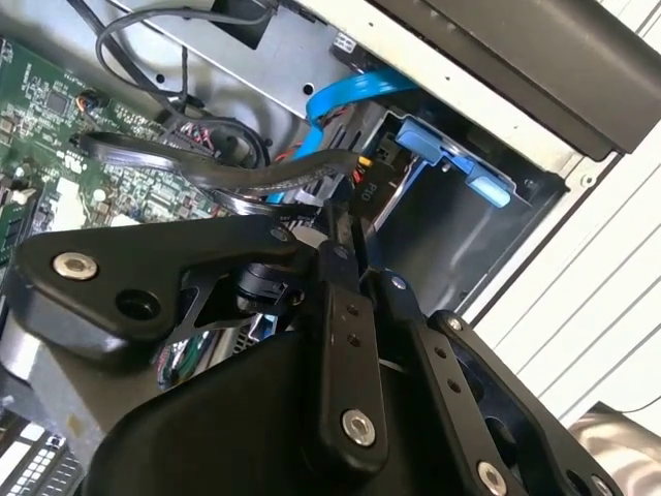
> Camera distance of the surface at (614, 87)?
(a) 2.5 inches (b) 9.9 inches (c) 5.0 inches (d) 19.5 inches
c
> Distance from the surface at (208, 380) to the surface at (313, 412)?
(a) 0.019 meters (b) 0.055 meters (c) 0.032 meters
a
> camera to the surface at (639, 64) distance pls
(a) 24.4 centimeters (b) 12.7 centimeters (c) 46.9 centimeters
b
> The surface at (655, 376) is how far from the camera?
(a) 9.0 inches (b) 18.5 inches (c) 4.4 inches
b
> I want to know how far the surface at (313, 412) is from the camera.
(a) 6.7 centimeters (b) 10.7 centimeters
a
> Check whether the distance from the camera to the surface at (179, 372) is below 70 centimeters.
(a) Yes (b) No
a
